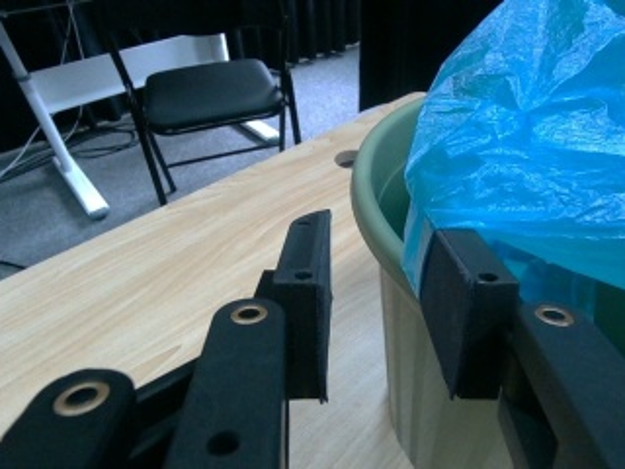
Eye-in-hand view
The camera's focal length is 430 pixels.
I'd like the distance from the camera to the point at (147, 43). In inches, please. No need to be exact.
67 inches.
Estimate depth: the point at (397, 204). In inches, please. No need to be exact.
Approximately 9 inches.
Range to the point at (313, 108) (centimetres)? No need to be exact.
Looks like 209 centimetres.
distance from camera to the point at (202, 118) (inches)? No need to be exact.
About 44 inches from the camera.
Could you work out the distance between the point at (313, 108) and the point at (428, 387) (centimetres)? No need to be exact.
It comes to 202 centimetres.
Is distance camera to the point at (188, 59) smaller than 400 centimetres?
yes
